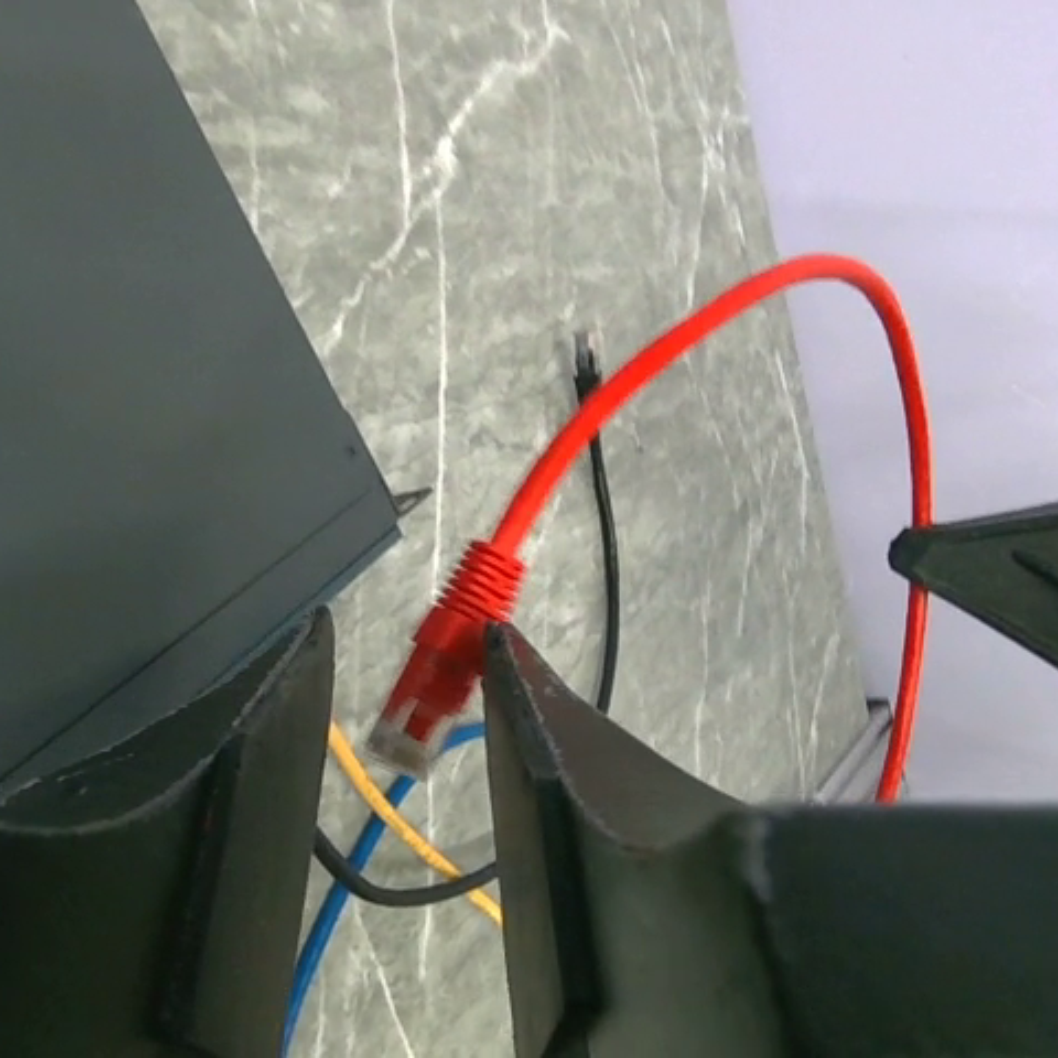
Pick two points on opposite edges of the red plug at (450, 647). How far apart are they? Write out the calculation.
True size ~ 4.4 cm
Opposite edges: (392, 765), (500, 550)
Size in pixels = sqrt((500 - 392)**2 + (765 - 550)**2) = 241 px
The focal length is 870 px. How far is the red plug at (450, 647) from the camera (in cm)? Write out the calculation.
Distance from the camera = focal length * true size / size in pixels = 870 * 4.4 / 241 = 15.9 cm
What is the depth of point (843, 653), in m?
0.67
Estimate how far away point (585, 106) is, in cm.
48.5
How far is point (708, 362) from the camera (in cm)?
56.0
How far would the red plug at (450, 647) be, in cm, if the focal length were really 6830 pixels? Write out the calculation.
Distance from the camera = focal length * true size / size in pixels = 6830 * 4.4 / 241 = 124.7 cm
